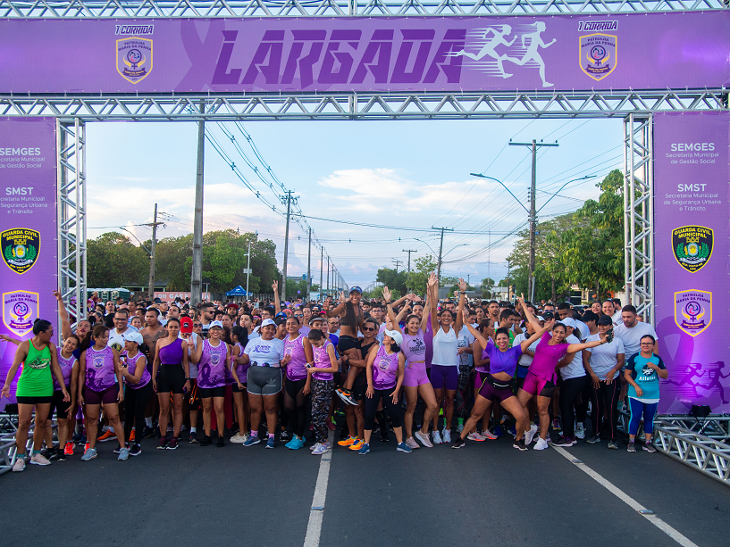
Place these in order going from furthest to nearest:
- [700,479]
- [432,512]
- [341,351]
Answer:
[341,351] > [700,479] > [432,512]

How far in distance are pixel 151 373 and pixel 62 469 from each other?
1580 millimetres

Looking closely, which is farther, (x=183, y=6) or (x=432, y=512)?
(x=183, y=6)

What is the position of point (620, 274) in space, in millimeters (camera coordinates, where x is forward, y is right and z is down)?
(18226, 8452, 31)

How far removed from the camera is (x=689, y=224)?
26.7ft

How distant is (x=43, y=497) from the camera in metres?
5.39

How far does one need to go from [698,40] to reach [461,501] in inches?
292

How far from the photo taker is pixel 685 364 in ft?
26.5

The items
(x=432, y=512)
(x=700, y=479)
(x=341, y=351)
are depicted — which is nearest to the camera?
(x=432, y=512)

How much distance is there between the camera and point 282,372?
24.7 ft

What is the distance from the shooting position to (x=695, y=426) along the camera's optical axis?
8.11 meters

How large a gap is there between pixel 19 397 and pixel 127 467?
149 cm

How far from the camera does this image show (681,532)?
15.4 ft

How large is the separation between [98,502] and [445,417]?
4565 millimetres

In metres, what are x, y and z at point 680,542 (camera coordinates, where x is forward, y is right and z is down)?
(4.51, 2.57, 2.20)

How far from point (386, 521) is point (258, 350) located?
3139 mm

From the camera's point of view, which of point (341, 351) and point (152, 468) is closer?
point (152, 468)

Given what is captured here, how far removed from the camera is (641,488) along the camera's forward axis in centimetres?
581

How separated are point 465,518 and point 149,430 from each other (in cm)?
511

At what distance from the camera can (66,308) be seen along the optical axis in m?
8.14

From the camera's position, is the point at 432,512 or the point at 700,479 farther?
the point at 700,479

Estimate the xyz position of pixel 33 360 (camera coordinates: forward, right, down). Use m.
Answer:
(6.31, -3.89, 1.03)

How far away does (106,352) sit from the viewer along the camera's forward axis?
6.63 m
